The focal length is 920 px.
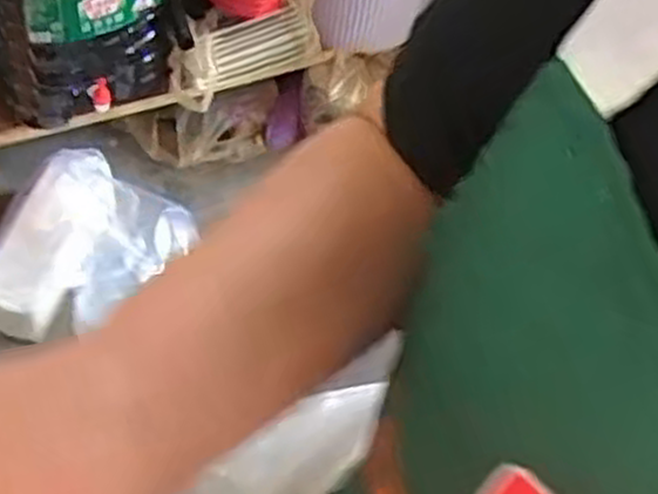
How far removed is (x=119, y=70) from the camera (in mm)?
1216

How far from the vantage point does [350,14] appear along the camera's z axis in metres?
1.359

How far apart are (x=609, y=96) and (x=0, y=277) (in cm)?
107.6

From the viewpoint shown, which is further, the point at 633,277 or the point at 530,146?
the point at 530,146

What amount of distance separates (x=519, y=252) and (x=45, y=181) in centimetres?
104.6

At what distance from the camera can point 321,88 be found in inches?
56.57

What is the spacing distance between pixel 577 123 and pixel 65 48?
0.987 meters

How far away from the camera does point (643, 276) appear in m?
0.204

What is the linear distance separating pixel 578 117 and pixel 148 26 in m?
1.041

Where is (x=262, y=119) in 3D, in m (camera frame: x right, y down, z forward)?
(-0.112, -0.212, 1.506)

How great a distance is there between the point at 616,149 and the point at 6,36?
0.963 m

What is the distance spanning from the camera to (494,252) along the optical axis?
25.9 centimetres

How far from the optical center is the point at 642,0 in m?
0.218

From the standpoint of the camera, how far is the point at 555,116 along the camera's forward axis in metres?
0.236

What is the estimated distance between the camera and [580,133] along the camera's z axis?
0.228 meters

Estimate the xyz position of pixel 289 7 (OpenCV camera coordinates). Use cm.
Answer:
(-5.7, -33.9, 129.1)

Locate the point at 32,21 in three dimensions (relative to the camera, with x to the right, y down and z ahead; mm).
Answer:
(-350, -267, 1039)

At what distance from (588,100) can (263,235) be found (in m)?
0.112

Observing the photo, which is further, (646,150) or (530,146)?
(530,146)

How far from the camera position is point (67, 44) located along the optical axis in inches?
43.51
